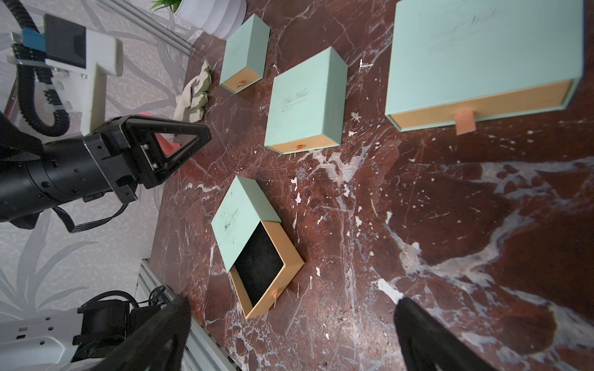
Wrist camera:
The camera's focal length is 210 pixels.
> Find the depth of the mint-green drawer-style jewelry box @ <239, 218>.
280 mm from the camera.
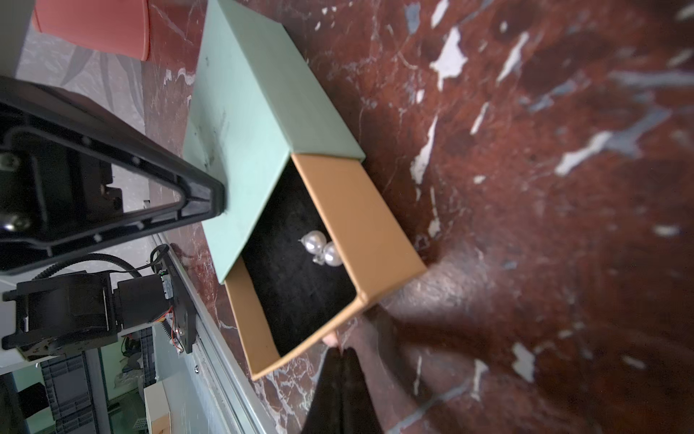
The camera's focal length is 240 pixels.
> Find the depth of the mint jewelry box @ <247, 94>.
89 mm from the camera.
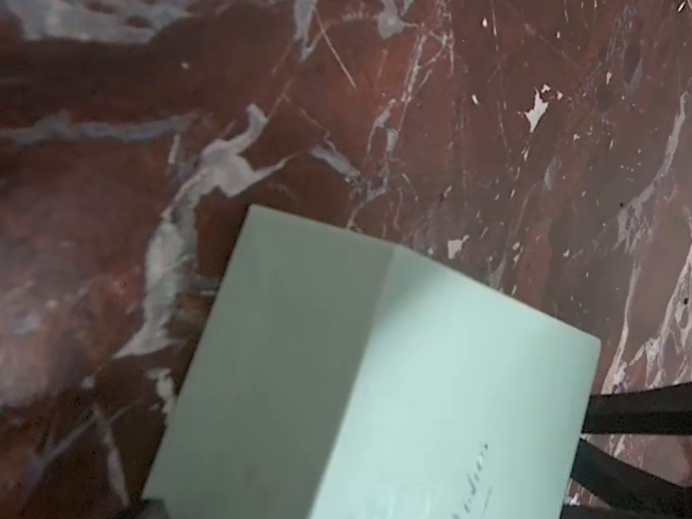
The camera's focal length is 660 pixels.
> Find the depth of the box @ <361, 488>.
103 mm from the camera.
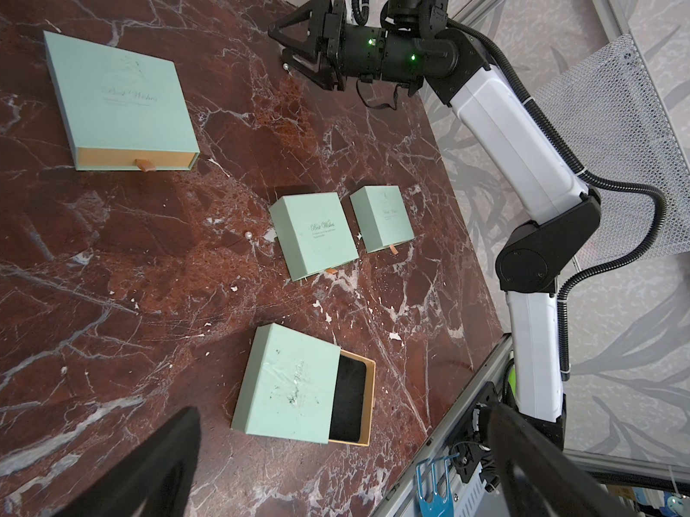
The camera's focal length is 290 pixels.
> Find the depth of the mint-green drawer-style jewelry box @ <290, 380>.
284 mm from the camera.
